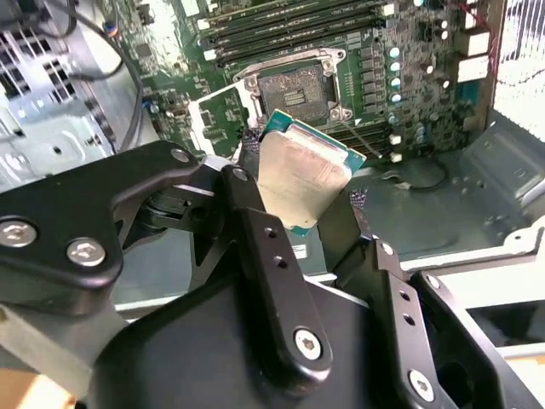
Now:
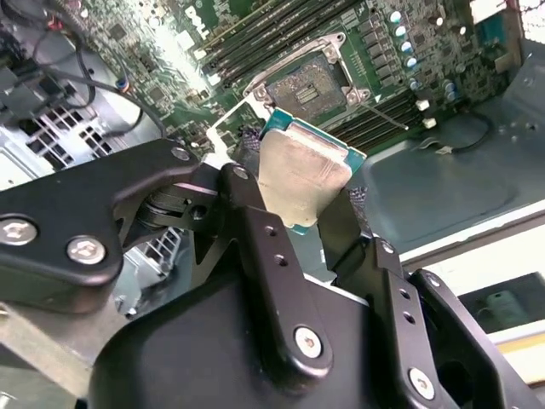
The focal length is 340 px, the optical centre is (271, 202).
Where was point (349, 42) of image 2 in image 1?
[347, 61]
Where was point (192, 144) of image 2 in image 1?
[167, 113]
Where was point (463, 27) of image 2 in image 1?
[447, 81]
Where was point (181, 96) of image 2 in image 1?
[169, 61]
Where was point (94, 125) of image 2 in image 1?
[62, 61]
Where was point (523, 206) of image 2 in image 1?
[462, 252]
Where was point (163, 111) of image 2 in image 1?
[145, 69]
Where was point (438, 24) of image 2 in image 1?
[428, 72]
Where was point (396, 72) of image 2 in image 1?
[380, 103]
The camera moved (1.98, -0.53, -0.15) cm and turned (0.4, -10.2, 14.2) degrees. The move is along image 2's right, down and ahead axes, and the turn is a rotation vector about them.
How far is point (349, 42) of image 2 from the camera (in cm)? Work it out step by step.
In image 1: (347, 61)
Lens distortion: small
With the camera's turn undone = (347, 61) rotated by (-0.4, 10.2, -14.2) degrees = (373, 34)
Disparity in x = 373 − 349 = 24 px
Pixels from centre = 373 − 271 = 102 px
Depth = (focal length × move right − pixels from centre × move ahead) / disparity = (340 × 1.98 − 102 × (-0.15)) / 24 = (673.2 − (-15.3)) / 24 = 688.5 / 24 = 28.7 cm
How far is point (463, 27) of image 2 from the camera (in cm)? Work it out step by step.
In image 1: (447, 81)
Lens distortion: small
With the camera's turn undone = (447, 81) rotated by (-0.4, 10.2, -14.2) degrees = (490, 19)
Disparity in x = 490 − 463 = 27 px
Pixels from centre = 490 − 271 = 219 px
Depth = (focal length × move right − pixels from centre × move ahead) / disparity = (340 × 1.98 − 219 × (-0.15)) / 27 = (673.2 − (-32.85)) / 27 = 706.05 / 27 = 26.1 cm
